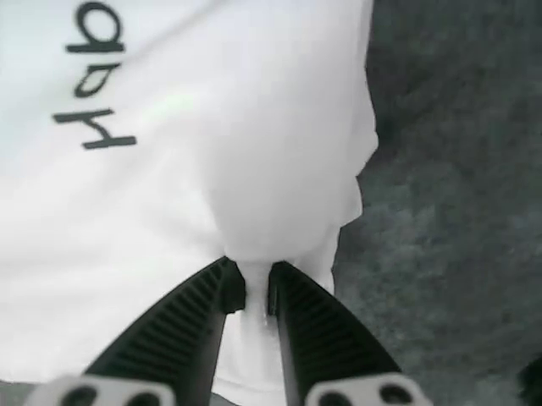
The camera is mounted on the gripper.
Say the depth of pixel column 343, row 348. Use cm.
Pixel column 343, row 348 sits about 9.0 centimetres away.
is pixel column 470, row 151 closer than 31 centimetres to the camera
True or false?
True.
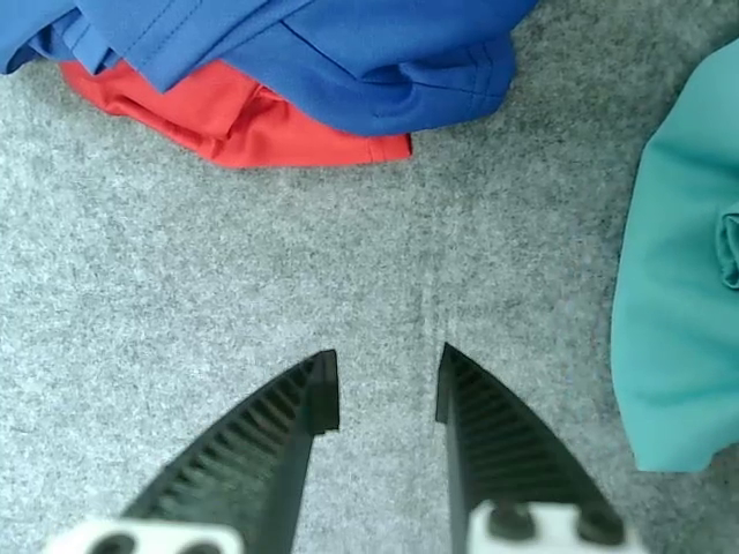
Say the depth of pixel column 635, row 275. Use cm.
Pixel column 635, row 275 sits about 21.8 centimetres away.
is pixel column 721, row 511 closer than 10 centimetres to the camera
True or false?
False.
